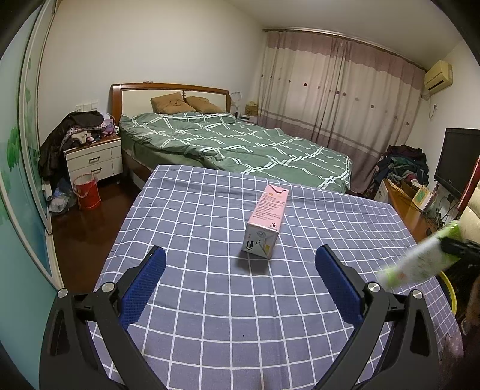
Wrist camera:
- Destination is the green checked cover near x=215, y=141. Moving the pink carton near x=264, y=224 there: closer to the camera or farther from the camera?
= farther
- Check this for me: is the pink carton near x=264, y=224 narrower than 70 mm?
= Yes
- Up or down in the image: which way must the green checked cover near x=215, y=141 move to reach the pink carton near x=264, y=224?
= down
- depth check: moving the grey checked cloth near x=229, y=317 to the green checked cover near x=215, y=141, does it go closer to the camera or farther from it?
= farther
